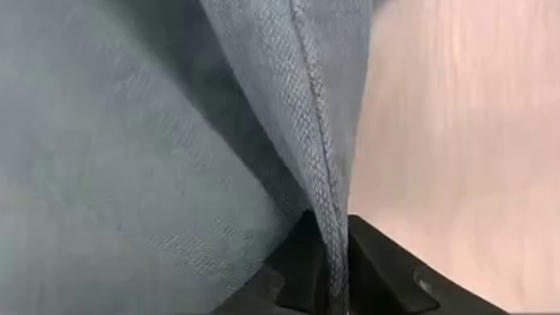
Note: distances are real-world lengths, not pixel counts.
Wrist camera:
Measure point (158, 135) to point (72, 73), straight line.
4.6cm.
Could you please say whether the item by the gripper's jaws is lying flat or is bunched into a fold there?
It is bunched into a raised fold at the gripper's jaws.
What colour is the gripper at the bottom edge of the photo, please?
The gripper is black.
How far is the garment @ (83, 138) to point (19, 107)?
3.0cm.
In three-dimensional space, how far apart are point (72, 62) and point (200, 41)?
5.5cm.
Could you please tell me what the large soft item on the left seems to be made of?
It seems to be made of woven or knitted fabric.
